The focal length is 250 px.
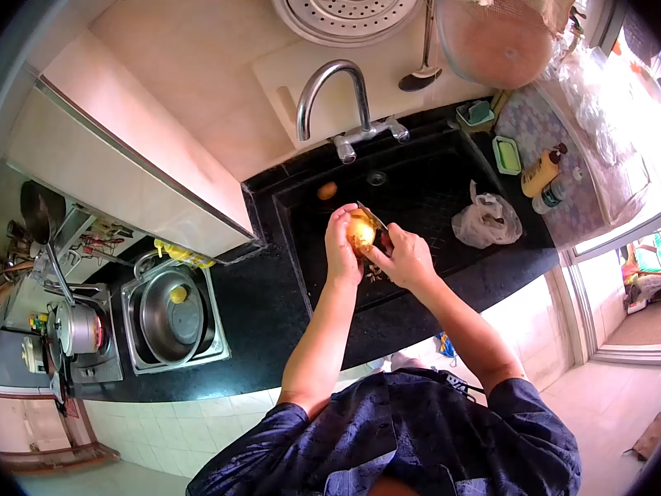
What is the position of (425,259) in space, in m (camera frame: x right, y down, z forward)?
(0.163, 0.020, 0.415)

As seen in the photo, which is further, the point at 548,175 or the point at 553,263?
the point at 553,263

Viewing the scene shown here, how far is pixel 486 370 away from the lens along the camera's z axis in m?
0.320

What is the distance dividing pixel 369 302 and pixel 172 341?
0.733 metres

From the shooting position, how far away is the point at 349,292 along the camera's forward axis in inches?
16.43

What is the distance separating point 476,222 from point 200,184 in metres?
0.668

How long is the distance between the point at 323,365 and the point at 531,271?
2.048 ft

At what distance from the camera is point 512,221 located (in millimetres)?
574

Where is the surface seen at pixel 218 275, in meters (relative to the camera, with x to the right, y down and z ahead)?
(-0.345, 0.085, 0.727)

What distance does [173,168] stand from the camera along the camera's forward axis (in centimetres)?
34.8

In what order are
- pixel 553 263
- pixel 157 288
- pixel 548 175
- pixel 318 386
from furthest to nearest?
pixel 157 288 → pixel 553 263 → pixel 548 175 → pixel 318 386

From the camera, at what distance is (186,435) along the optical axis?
1225 mm

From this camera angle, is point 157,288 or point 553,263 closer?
point 553,263

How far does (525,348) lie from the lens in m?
1.083

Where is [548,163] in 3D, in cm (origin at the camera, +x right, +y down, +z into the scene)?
(57.6, -22.1, 45.3)

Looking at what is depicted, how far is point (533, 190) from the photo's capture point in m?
0.549

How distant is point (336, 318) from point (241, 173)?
0.493 meters

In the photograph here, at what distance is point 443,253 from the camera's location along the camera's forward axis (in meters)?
0.692

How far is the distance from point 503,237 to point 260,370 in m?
0.749

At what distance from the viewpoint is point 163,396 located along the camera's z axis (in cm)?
63.7

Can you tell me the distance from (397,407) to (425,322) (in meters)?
0.295

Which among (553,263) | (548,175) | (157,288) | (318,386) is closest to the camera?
(318,386)
